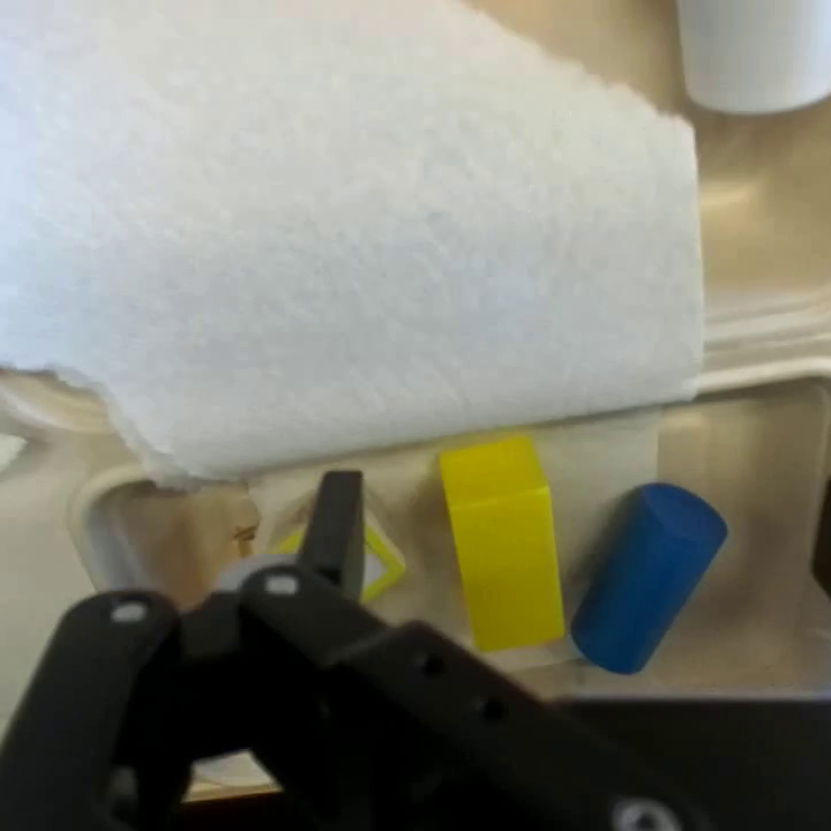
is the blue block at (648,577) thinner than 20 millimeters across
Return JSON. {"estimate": false}
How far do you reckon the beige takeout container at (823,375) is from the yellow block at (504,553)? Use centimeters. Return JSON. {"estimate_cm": 10.1}
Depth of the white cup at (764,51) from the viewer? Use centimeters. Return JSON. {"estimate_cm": 18.9}
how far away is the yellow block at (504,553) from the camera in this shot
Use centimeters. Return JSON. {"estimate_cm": 25.0}
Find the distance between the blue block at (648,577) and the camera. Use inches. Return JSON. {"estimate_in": 10.4}
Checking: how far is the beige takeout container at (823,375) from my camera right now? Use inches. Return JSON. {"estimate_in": 9.1}
